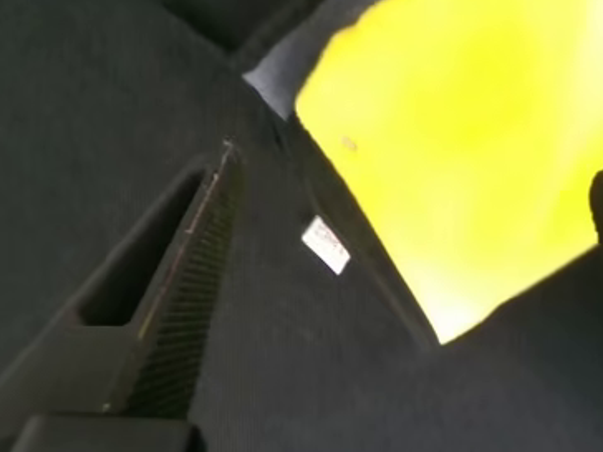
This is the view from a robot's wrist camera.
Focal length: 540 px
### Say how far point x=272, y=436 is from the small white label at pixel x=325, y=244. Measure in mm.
about 103 millimetres

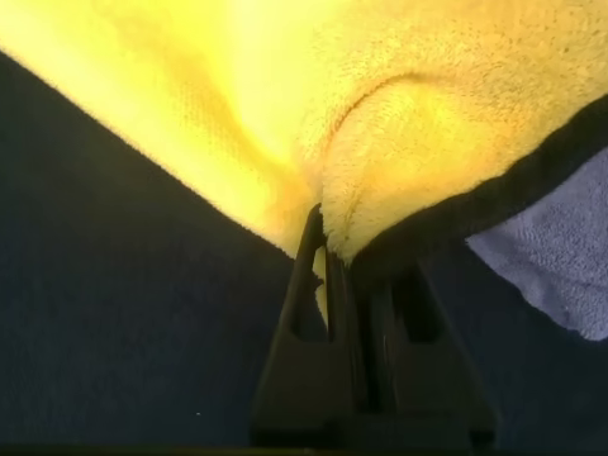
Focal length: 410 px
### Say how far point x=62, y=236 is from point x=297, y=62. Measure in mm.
about 132 millimetres

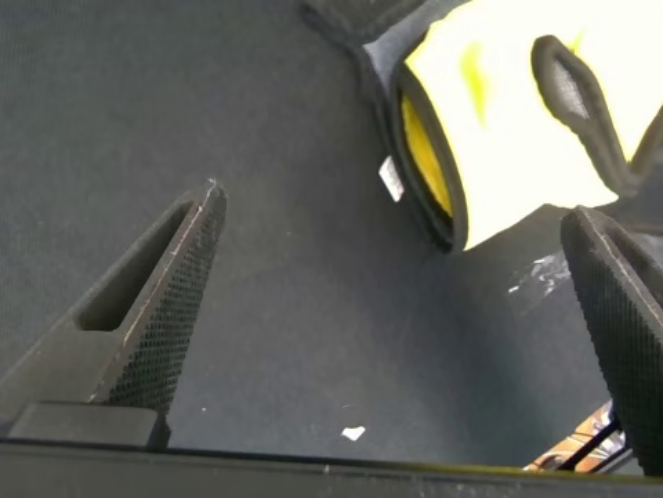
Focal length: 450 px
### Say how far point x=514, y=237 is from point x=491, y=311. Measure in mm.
about 56 millimetres

